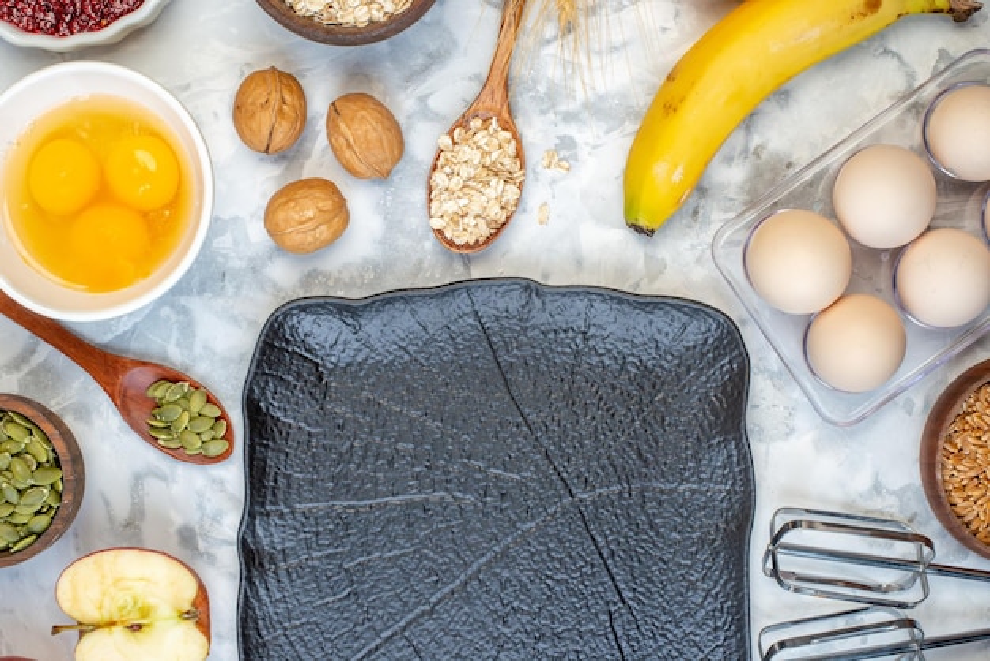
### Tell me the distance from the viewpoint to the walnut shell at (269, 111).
75.1 centimeters

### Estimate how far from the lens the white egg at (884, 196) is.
73.4 centimeters

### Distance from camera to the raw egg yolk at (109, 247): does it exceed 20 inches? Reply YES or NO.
YES

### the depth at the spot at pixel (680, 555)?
76.8 centimeters

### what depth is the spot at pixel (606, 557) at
76.7 centimeters

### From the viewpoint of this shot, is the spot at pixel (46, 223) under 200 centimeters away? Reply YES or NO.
YES

